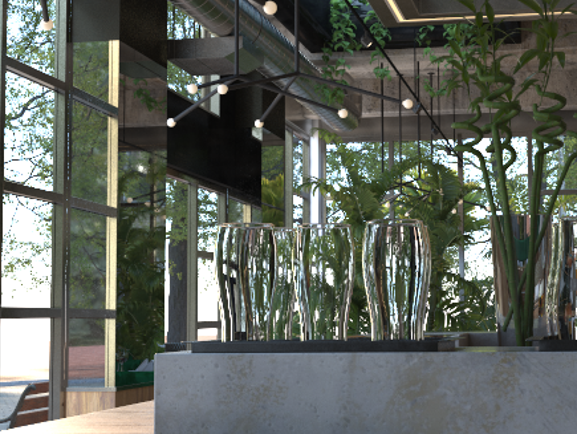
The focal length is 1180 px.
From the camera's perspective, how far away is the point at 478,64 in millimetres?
3946

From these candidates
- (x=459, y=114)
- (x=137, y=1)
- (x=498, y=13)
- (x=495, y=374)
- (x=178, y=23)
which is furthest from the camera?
(x=459, y=114)

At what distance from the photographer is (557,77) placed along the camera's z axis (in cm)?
1516

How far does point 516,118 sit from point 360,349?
14602 mm

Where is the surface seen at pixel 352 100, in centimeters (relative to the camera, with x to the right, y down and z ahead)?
(80, -146, 1473)

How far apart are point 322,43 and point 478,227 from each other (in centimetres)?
507

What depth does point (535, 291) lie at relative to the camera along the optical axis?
360cm

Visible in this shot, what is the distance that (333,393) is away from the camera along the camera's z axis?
1.82 metres

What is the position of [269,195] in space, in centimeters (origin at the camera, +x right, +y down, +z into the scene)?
(-19, -23, 1280)

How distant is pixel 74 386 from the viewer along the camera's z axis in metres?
8.53

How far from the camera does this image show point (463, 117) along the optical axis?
638 inches

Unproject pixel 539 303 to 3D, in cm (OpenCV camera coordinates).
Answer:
(78, 27, 360)

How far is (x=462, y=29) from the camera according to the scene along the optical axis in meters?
11.3

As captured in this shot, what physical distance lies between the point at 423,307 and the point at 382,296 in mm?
152

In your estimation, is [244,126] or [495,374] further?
[244,126]

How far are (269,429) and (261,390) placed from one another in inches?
2.4

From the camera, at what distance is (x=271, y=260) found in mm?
1917

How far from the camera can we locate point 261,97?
1257 cm

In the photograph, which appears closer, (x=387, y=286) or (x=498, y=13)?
(x=387, y=286)

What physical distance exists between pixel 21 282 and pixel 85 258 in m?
0.63

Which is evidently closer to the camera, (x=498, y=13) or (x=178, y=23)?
(x=498, y=13)

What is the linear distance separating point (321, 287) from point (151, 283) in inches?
291

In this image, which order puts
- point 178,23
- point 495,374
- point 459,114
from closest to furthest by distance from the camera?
point 495,374, point 178,23, point 459,114
